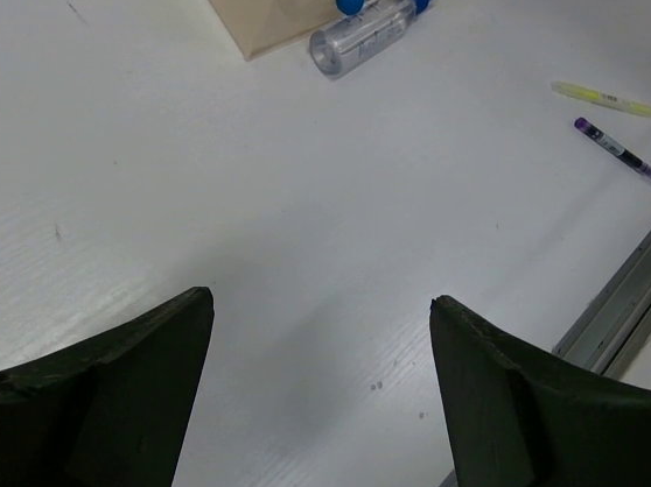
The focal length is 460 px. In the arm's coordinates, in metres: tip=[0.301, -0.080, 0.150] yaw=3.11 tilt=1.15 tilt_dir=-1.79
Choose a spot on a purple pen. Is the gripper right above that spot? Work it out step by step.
Purple pen: at (615, 149)
Going straight down, the gripper lands at: (237, 327)
Offset right in the image: about 0.350 m
Offset up in the image: about 0.181 m
Image right, in the arm's axes = (cos(yaw), sin(yaw)) = (cos(3.11), sin(3.11)) = (-1.000, 0.032)
Image up, in the arm's axes = (-sin(yaw), cos(yaw)) = (-0.032, -1.000)
Move = offset right * image right + offset up * image up = 0.350 * (-1.000, 0.032) + 0.181 * (-0.032, -1.000) = (-0.356, -0.170) m
Target = tip + move = (0.301, -0.080) + (-0.356, -0.170) = (-0.055, -0.250) m
Distance to move = sqrt((-0.356)^2 + (-0.170)^2) = 0.395 m
Lined up (within 0.02 m)? 0.395 >= 0.02, so no
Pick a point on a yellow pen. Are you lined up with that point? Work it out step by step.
Yellow pen: at (606, 99)
Going straight down, the gripper lands at: (237, 327)
Offset right in the image: about 0.344 m
Offset up in the image: about 0.233 m
Image right, in the arm's axes = (cos(yaw), sin(yaw)) = (cos(3.11), sin(3.11)) = (-1.000, 0.032)
Image up, in the arm's axes = (-sin(yaw), cos(yaw)) = (-0.032, -1.000)
Move = offset right * image right + offset up * image up = 0.344 * (-1.000, 0.032) + 0.233 * (-0.032, -1.000) = (-0.351, -0.222) m
Target = tip + move = (0.301, -0.080) + (-0.351, -0.222) = (-0.050, -0.302) m
Distance to move = sqrt((-0.351)^2 + (-0.222)^2) = 0.415 m
Lined up (within 0.02 m)? 0.415 >= 0.02, so no
